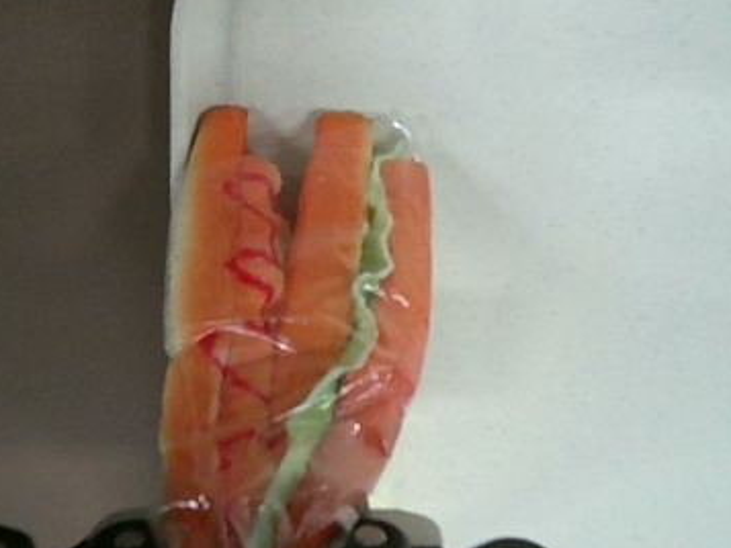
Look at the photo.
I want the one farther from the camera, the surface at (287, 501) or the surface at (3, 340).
surface at (3, 340)

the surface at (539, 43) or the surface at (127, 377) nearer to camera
surface at (539, 43)

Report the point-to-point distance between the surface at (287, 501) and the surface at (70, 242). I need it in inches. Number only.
3.9

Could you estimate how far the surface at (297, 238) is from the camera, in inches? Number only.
6.0

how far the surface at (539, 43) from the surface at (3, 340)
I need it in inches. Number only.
5.8

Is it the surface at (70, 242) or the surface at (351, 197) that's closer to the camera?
surface at (351, 197)

